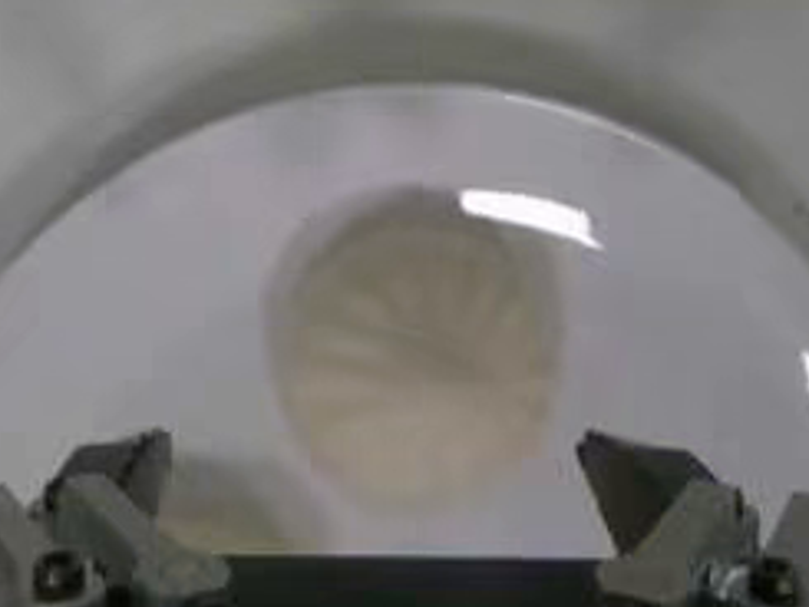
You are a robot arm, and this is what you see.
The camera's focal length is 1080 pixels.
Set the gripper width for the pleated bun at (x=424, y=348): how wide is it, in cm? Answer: 9.0 cm
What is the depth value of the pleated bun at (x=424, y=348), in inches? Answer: 12.9 in
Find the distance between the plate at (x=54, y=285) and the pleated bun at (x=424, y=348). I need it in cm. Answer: 11.1 cm
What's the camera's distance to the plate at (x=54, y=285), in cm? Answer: 30.1 cm
